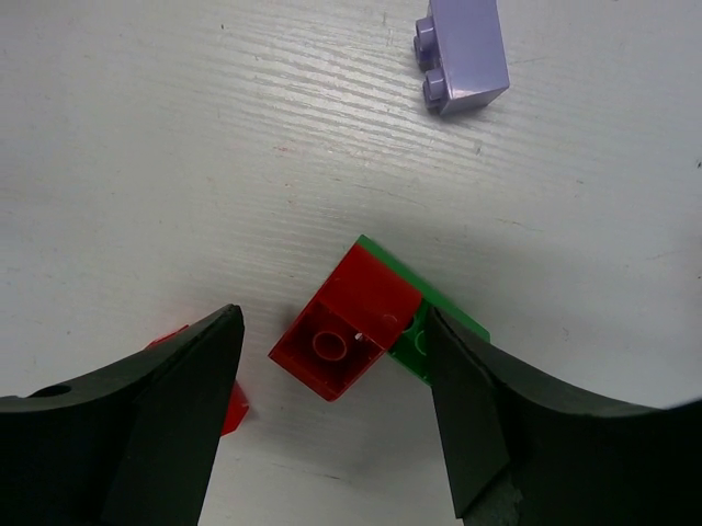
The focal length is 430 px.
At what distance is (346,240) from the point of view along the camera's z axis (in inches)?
7.03

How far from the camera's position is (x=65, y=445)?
0.057 meters

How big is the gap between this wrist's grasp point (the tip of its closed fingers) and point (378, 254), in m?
0.037

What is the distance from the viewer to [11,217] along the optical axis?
0.190 meters

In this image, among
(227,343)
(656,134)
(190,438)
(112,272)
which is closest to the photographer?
(190,438)

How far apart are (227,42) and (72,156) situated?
83 millimetres

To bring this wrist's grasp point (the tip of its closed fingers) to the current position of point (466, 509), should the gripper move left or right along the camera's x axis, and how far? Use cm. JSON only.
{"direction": "right", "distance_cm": 3.3}

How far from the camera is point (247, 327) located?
190 millimetres

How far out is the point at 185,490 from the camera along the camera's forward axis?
10.0cm

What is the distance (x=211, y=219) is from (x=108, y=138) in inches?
2.16

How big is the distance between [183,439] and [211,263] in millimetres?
100

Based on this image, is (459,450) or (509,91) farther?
(509,91)

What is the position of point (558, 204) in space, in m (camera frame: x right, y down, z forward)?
(0.082, -0.026, 0.168)

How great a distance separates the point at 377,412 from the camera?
192 mm

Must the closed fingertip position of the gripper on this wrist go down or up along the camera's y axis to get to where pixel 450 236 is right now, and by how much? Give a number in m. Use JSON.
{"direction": "up", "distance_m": 0.030}

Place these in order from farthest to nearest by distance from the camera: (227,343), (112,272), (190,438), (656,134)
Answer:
(112,272) > (656,134) > (227,343) > (190,438)

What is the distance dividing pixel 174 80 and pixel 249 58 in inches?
1.27

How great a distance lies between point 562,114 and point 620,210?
0.044 metres

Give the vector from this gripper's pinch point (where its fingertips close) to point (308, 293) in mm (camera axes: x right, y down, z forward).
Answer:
(-12, -6, 35)

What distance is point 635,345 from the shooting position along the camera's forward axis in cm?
17.6

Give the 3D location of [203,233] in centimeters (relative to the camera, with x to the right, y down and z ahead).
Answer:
(-6.3, -1.5, 18.3)

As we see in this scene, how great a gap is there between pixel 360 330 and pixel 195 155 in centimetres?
10.0

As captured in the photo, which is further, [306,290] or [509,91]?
[306,290]

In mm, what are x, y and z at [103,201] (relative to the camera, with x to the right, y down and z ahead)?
(-107, -30, 185)

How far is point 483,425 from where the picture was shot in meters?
0.087

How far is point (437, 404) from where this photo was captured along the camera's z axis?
13.1 cm
